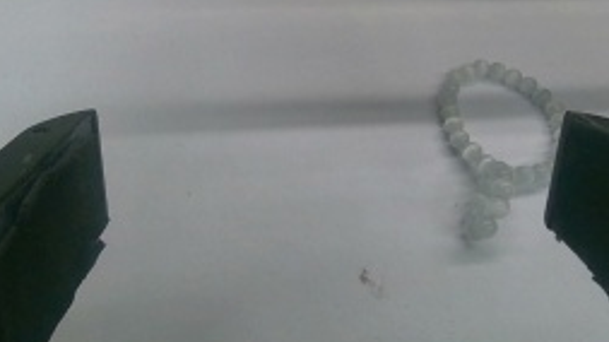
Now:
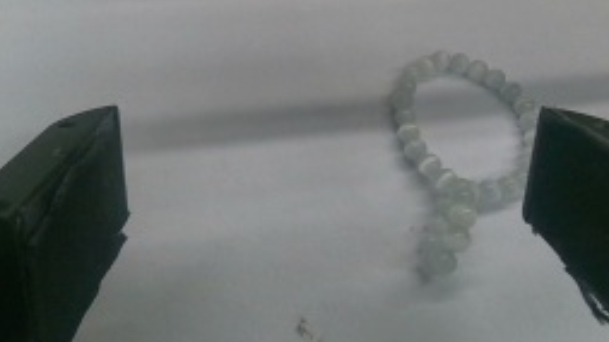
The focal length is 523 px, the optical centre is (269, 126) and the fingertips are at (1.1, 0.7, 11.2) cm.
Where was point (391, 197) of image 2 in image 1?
[437, 177]
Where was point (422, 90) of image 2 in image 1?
[464, 92]
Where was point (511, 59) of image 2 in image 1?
[542, 69]
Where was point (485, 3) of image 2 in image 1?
[519, 22]
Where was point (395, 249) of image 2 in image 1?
[442, 220]
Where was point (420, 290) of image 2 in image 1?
[465, 253]
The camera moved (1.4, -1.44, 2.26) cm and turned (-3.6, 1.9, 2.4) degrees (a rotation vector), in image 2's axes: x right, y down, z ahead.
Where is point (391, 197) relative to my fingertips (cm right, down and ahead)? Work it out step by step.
Match in image 1: (437, 177)
Lens distortion: small
Corrected for the turn = (437, 177) rotated by (3.6, -1.9, -2.4) degrees = (419, 137)
Disparity in y = 137 − 197 = -60 px
Pixels from centre = 137 − 126 = 11 px
Depth = (focal length × move down − pixels from centre × move ahead) / disparity = (523 × (-1.44) − 11 × 2.26) / (-60) = (-753.12 − 24.86) / (-60) = -777.98 / (-60) = 13.0 cm
Right of the camera = (x − centre x) × depth / focal length = (391 − 269) × 13.0 / 523 = 3.0 cm
Down from the camera = (y − centre y) × depth / focal length = (197 − 126) × 13.0 / 523 = 1.8 cm
From the fingertips = (right, down, depth) − fingertips = (3.0, 1.8, 13.0) − (1.1, 0.7, 11.2) = (1.9, 1.1, 1.8) cm
If I closed now, would that point be between the fingertips? maybe
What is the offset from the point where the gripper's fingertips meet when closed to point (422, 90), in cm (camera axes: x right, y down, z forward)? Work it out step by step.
Match in image 1: (464, 92)
Lens distortion: small
Corrected for the turn = (464, 92) rotated by (3.6, -1.9, -2.4) degrees = (443, 52)
Disparity in y = 52 − 90 = -38 px
Pixels from centre = 52 − 126 = -74 px
Depth = (focal length × move down − pixels from centre × move ahead) / disparity = (523 × (-1.44) − (-74) × 2.26) / (-38) = (-753.12 − (-167.24)) / (-38) = -585.88 / (-38) = 15.4 cm
Right of the camera = (x − centre x) × depth / focal length = (422 − 269) × 15.4 / 523 = 4.5 cm
Down from the camera = (y − centre y) × depth / focal length = (90 − 126) × 15.4 / 523 = -1.1 cm
From the fingertips = (right, down, depth) − fingertips = (4.5, -1.1, 15.4) − (1.1, 0.7, 11.2) = (3.4, -1.8, 4.2) cm
If I closed now, would that point be between the fingertips? no
